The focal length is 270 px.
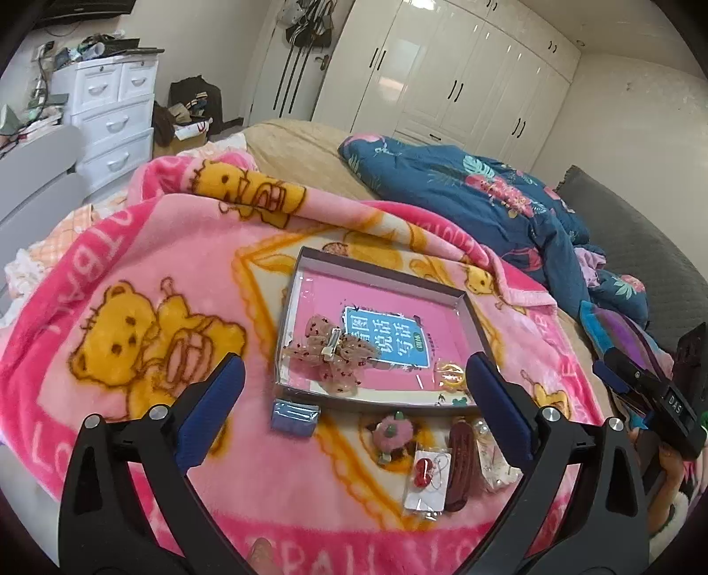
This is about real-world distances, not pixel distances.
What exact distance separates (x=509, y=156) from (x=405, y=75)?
137.6cm

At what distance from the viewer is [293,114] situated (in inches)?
107.34

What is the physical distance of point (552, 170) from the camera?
7.030ft

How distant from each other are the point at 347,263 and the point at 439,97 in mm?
2549

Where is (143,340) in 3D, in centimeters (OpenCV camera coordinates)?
(-23.3, 6.5, 23.0)

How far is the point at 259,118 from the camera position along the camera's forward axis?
9.089 ft

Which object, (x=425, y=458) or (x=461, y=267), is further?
(x=461, y=267)

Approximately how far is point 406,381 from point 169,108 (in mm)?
2122

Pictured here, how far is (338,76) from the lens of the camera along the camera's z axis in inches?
79.46

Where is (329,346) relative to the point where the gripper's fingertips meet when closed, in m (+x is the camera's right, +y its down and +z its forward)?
(-0.027, 0.036, 0.164)

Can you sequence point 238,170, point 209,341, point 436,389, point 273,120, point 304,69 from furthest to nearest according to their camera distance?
point 304,69, point 273,120, point 238,170, point 436,389, point 209,341

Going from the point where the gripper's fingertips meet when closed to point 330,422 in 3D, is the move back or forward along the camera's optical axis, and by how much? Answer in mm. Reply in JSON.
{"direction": "forward", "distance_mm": 127}

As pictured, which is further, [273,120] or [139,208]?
[273,120]

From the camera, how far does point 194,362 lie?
0.24 metres

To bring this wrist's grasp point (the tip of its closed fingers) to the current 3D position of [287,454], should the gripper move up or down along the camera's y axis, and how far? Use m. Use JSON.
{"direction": "down", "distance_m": 0.128}

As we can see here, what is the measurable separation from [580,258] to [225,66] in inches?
123.99

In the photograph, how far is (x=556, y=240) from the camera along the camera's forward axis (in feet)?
2.08

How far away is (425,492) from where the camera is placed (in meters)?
0.20

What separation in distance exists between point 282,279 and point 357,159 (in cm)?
64.3

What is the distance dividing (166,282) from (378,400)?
1.015 ft

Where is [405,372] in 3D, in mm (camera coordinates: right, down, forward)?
(67, 118, 339)

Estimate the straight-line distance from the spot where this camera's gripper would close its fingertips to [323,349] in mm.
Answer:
162

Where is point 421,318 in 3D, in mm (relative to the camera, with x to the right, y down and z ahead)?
(111, 59, 434)

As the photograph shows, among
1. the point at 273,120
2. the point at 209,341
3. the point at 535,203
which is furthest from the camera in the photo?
the point at 273,120

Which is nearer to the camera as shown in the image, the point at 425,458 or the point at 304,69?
the point at 425,458

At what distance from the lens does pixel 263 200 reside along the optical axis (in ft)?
1.45

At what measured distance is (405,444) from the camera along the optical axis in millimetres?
241
